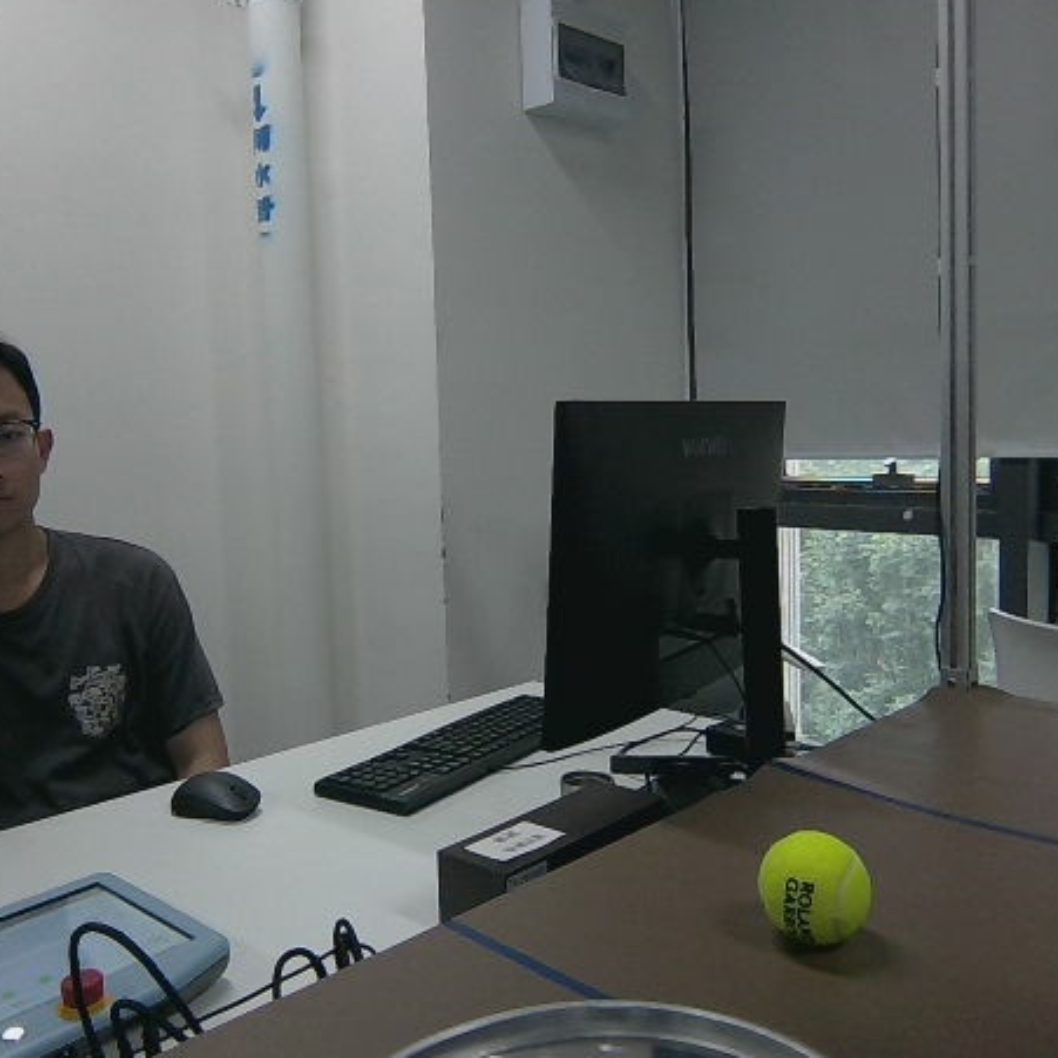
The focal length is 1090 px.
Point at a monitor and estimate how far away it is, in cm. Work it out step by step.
Position in the image: (662, 608)
Edge pixels: (663, 402), (663, 704)
Apparent span = 704 - 402 = 302 px
True span ~ 31.6 cm
Depth = focal length * true span / apparent span = 1090 * 31.6 / 302 = 114.1 cm
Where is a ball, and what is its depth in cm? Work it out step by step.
Position in the image: (815, 876)
Edge pixels: (776, 926), (852, 850)
Apparent span = sqrt((852 - 776)**2 + (926 - 850)**2) = 107 px
True span ~ 6.7 cm
Depth = focal length * true span / apparent span = 1090 * 6.7 / 107 = 68.3 cm
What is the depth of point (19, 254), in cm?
222.8
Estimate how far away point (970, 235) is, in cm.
121.9
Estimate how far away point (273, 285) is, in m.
2.432
